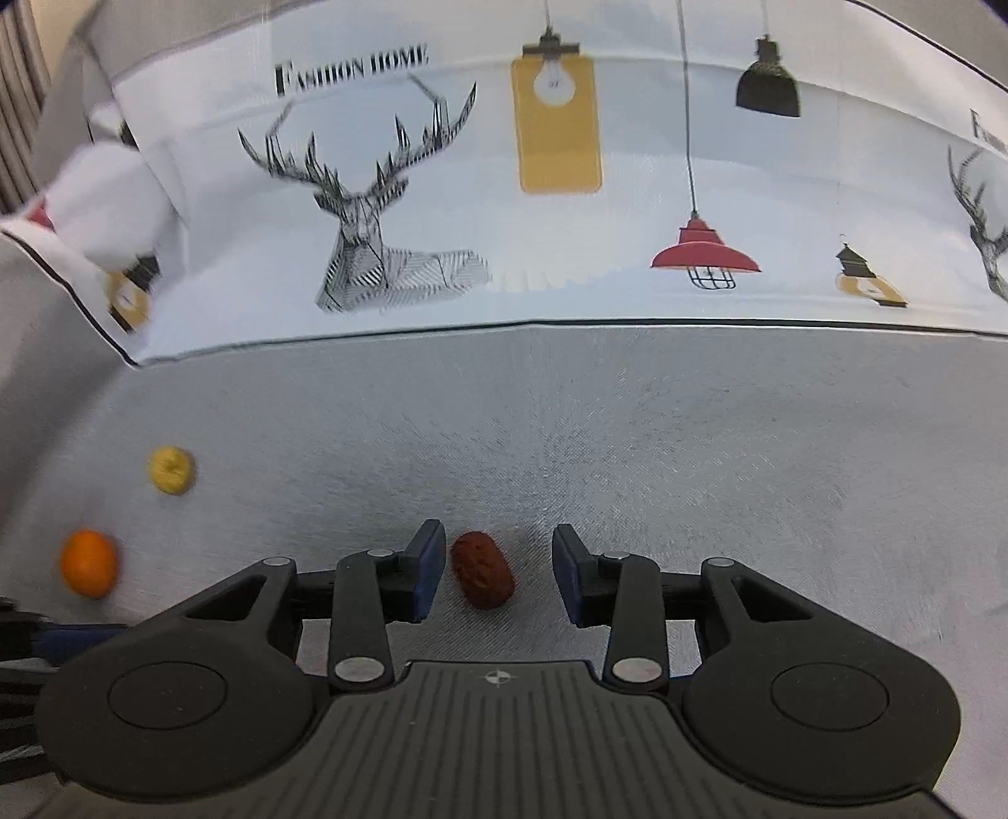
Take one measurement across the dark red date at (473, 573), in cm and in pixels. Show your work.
True size ≈ 2.3 cm
Endpoints: (455, 581), (506, 559)
Size in the image = sqrt((506 - 455)^2 + (581 - 559)^2) = 56 px
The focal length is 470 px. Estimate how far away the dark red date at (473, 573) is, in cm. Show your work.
Depth = focal length * true size / size in the image = 470 * 2.3 / 56 = 19.3 cm
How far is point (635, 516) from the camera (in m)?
0.198
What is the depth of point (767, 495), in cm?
19.3
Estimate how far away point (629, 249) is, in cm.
30.9
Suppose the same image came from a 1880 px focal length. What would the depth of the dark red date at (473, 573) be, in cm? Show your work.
Depth = focal length * true size / size in the image = 1880 * 2.3 / 56 = 77.2 cm
